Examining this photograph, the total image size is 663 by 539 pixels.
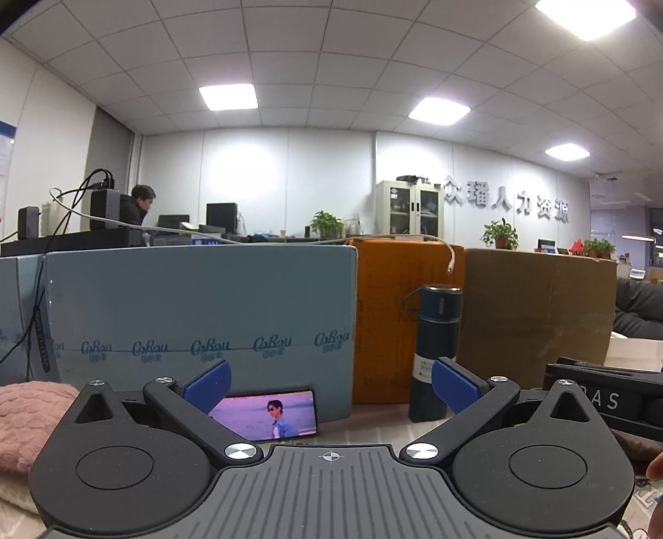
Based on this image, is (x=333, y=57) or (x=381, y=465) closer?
(x=381, y=465)

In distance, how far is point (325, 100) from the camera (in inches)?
115.63

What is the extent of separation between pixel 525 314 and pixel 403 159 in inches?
149.90

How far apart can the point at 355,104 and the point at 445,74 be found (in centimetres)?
115.3

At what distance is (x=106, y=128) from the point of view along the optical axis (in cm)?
253.0

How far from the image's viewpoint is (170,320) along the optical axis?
362 millimetres

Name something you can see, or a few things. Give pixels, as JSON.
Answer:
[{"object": "person", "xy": [137, 209]}]

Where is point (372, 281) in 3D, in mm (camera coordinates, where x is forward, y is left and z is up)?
(494, -63, 7)

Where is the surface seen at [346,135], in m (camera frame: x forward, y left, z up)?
(3.782, -0.183, 2.001)

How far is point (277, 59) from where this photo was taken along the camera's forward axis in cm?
209.4

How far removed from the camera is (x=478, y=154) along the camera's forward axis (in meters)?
3.94

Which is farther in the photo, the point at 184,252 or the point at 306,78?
the point at 306,78

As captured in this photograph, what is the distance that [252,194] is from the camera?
12.205 feet

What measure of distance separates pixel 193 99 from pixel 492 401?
366.2cm

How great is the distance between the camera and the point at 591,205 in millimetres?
4290

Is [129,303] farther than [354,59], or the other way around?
[354,59]

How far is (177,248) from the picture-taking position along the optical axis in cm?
35.6

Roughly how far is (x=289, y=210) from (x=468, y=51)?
276.4cm
